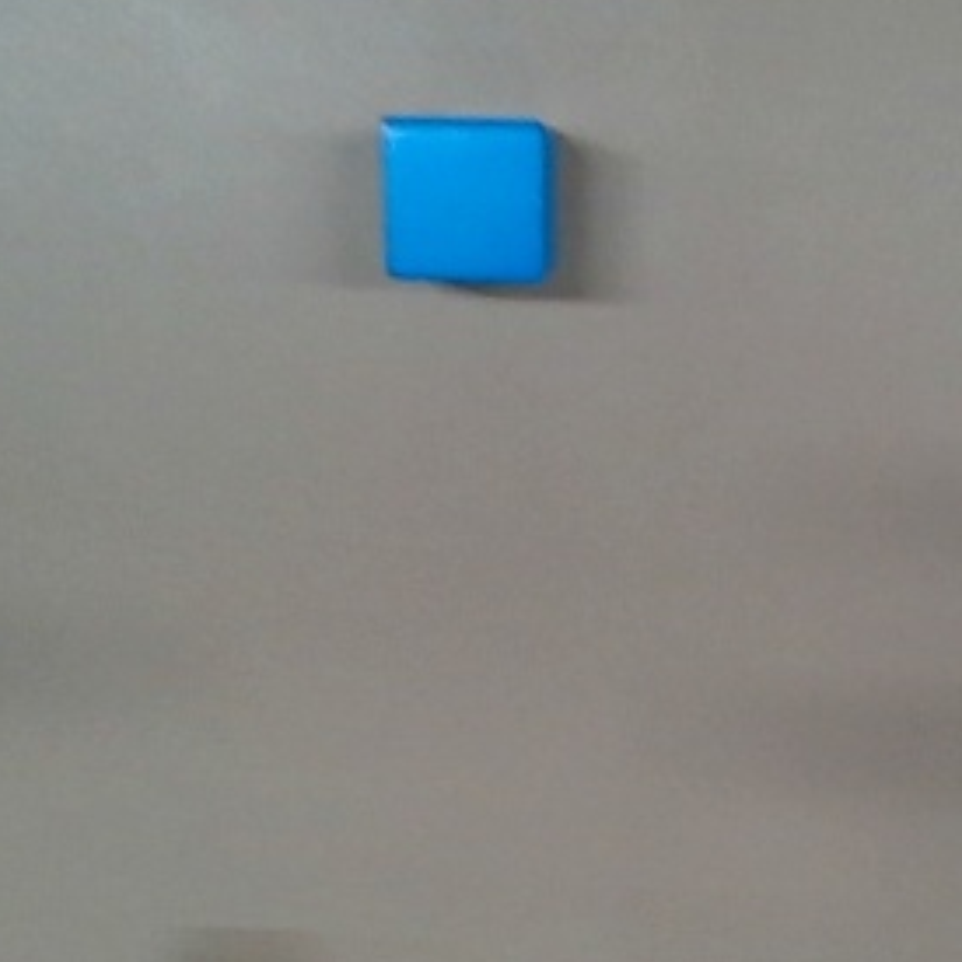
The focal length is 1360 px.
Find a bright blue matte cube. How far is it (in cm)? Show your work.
Location: (463, 180)
Opposite edges: (386, 201), (550, 201)
Size in the image = 550 - 386 = 164 px
True size ~ 5.2 cm
Distance from the camera = focal length * true size / size in the image = 1360 * 5.2 / 164 = 43.1 cm
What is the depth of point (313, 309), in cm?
47.8
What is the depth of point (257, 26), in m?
0.452
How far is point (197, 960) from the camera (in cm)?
55.2
